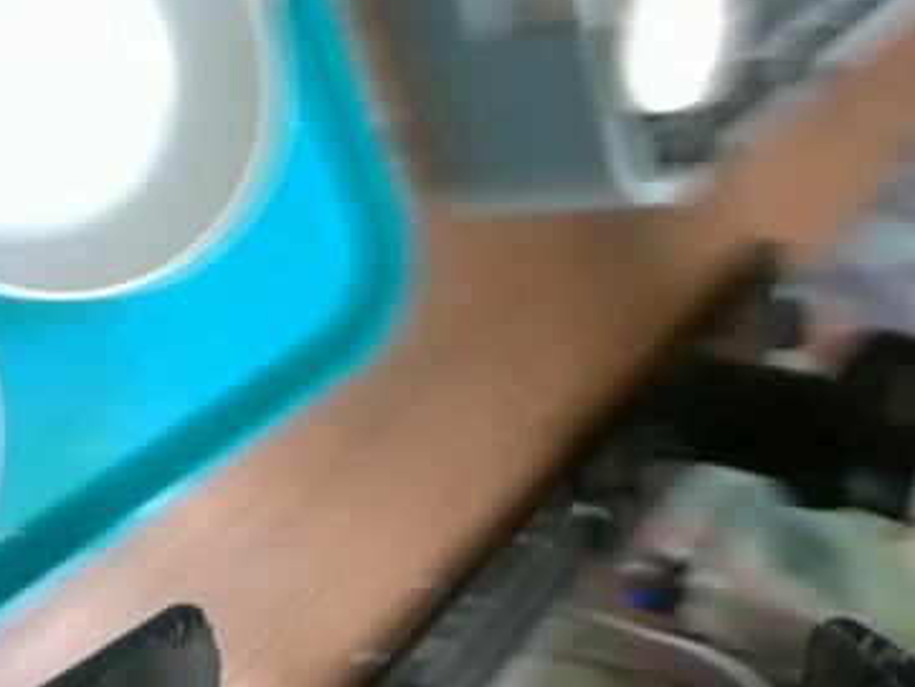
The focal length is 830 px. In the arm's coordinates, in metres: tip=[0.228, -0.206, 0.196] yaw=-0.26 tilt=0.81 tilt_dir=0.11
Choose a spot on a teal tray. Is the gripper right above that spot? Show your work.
Teal tray: pixel (153, 376)
Where the gripper would land: (14, 370)
Error right in the picture ≈ 0.042 m
Error up in the picture ≈ -0.009 m
Picture right, in the arm's axes = (cos(yaw), sin(yaw)) = (cos(-0.26), sin(-0.26)) = (0.966, -0.257)
Picture up, in the arm's axes = (-sin(yaw), cos(yaw)) = (0.257, 0.966)
Move = error right × picture right + error up × picture up = 0.042 × (0.966, -0.257) + (-0.009) × (0.257, 0.966) = (0.038, -0.019) m
Goal = tip + move = (0.228, -0.206) + (0.038, -0.019) = (0.266, -0.225) m
Distance to move = √(0.038² + (-0.019)²) = 0.042 m
Lined up (within 0.02 m)? 0.042 ≥ 0.02, so no
